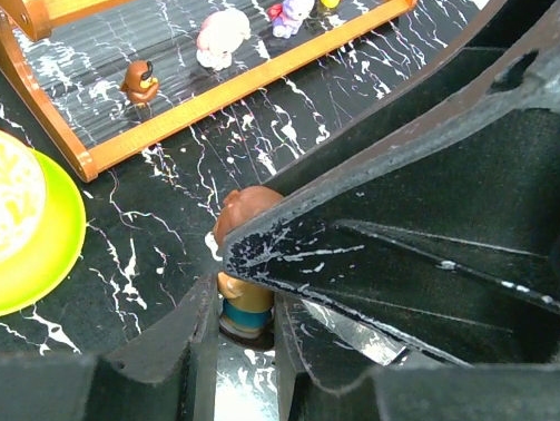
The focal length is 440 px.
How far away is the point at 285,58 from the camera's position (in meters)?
0.49

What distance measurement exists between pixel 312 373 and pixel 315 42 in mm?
502

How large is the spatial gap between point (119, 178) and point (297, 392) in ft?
1.19

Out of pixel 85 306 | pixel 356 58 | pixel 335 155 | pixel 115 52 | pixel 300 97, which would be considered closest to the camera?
pixel 335 155

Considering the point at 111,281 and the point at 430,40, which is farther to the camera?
the point at 430,40

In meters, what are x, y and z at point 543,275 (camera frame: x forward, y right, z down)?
(0.090, 0.054, 0.013)

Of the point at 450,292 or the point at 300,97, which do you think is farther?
the point at 300,97

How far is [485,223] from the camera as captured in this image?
0.09m

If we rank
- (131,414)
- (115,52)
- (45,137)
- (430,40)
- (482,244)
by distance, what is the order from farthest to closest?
(430,40), (115,52), (45,137), (482,244), (131,414)

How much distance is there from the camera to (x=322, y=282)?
112 millimetres

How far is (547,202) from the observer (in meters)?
0.09

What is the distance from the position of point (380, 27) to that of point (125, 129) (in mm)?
377

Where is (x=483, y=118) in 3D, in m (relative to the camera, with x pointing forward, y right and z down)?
(0.076, 0.034, -0.015)

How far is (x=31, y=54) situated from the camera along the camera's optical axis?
41.5cm

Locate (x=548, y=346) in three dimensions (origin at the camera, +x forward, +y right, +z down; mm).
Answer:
(91, 55, 28)

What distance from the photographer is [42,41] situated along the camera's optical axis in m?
0.42

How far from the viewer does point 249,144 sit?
462 mm

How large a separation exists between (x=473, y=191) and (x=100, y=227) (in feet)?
1.15

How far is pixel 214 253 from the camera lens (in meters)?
0.40

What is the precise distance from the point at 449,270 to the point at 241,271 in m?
0.05

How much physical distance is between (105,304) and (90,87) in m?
0.22

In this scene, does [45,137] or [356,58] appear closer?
[45,137]

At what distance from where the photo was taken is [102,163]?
37.4cm
